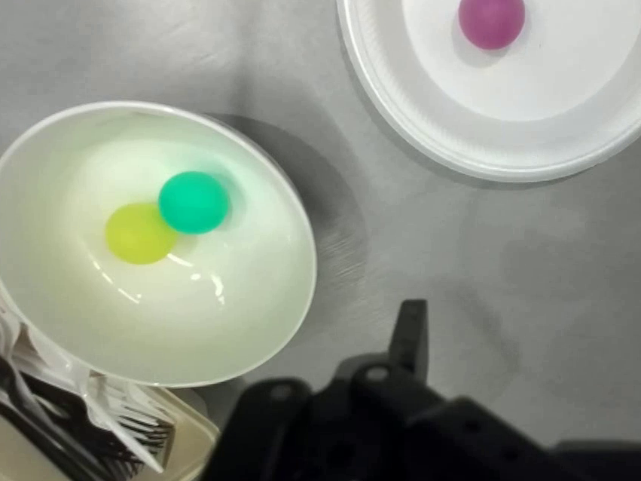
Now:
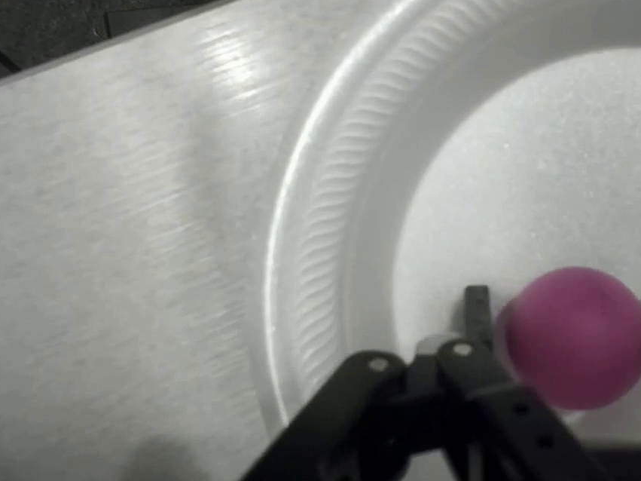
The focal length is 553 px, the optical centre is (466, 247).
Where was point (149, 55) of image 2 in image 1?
out of view
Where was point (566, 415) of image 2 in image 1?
[493, 55]
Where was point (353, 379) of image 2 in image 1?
on the gripper
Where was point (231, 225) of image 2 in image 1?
out of view
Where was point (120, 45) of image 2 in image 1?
out of view
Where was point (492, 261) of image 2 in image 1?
out of view
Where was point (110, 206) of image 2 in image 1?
out of view
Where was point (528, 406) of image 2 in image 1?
on the gripper
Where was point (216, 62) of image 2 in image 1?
out of view
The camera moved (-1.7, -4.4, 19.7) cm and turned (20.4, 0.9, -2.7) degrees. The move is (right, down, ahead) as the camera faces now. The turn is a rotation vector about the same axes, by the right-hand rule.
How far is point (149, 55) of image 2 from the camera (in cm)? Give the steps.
Match in image 1: out of view, so can't triangulate
Estimated depth: about 15.5 cm
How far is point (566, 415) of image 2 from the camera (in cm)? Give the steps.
Match in image 1: (493, 55)
Lens distortion: small
Corrected for the turn = (493, 55) rotated by (-20.4, -0.9, 2.7) degrees = (487, 260)
Parallax in y = 260 - 415 = -155 px
Pixels from centre = 260 - 247 = 13 px
Depth = (focal length * move down - pixels from centre * move ahead) / parallax = (553 * (-4.4) - 13 * 19.7) / (-155) = (-2433.2 - 256.1) / (-155) = -2689.3 / (-155) = 17.4 cm
